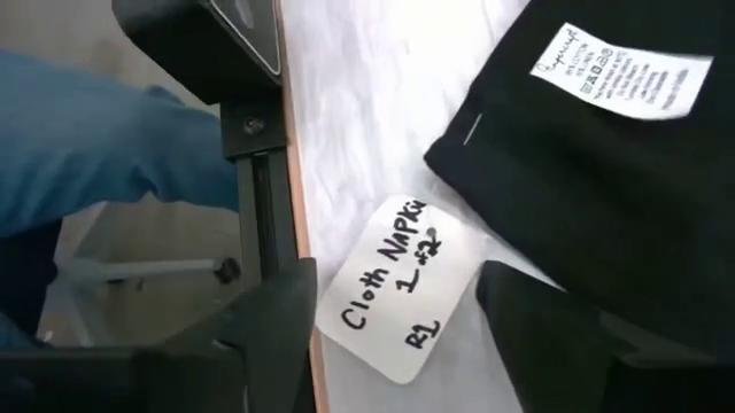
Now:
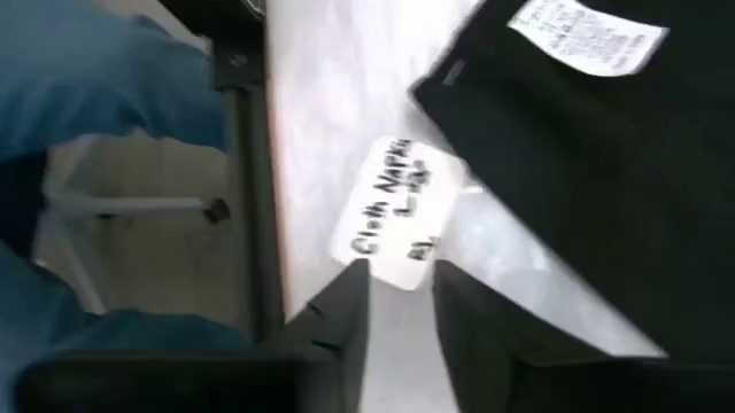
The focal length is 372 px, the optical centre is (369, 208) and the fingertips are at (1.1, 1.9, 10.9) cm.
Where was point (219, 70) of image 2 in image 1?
[232, 139]
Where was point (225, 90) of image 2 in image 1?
[239, 159]
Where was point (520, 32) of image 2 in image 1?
[546, 79]
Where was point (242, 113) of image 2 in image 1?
[258, 181]
